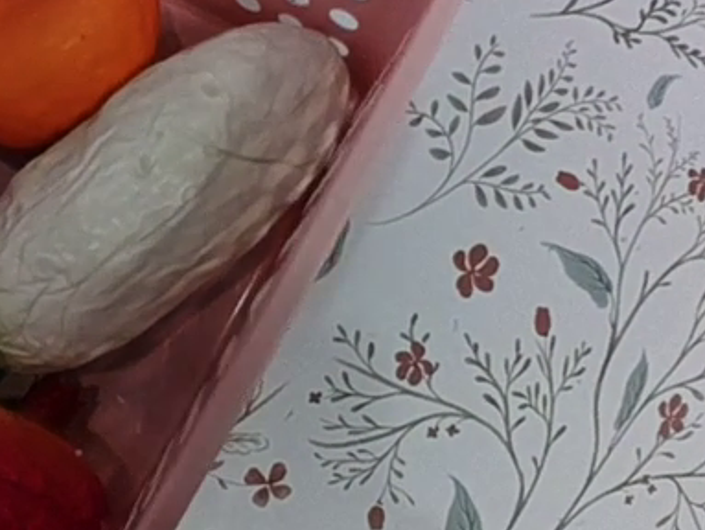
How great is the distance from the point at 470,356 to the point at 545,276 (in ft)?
0.12

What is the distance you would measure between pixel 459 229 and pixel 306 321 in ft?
0.19

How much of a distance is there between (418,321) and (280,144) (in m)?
0.08

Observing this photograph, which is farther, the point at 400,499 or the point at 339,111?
the point at 400,499

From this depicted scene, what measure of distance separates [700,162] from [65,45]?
22.5 centimetres

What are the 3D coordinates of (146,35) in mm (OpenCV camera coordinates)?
(-52, -59, 148)

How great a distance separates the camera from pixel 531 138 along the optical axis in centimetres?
20.9

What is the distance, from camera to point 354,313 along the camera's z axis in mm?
193

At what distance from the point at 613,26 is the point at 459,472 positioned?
174 mm

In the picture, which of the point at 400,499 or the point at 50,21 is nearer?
the point at 50,21

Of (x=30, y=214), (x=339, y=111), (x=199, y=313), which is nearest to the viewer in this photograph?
(x=30, y=214)

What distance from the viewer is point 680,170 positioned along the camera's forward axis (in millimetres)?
219

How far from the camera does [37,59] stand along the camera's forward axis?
131 millimetres

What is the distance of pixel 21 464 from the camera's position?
12.4 cm

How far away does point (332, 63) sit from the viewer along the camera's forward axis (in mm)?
156

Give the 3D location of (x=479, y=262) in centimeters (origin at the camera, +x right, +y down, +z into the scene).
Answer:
(4.1, -0.1, 20.1)

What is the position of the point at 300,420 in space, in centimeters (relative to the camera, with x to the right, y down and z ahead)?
(-1.5, 4.7, 18.7)

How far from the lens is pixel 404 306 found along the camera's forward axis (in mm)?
195

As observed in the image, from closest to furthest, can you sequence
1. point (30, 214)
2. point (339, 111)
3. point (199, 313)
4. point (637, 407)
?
point (30, 214) < point (339, 111) < point (199, 313) < point (637, 407)

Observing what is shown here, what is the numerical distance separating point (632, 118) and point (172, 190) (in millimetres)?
173

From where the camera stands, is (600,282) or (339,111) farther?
(600,282)

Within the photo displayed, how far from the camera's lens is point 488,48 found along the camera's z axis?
0.690 feet

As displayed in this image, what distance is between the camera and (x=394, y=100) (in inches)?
4.52
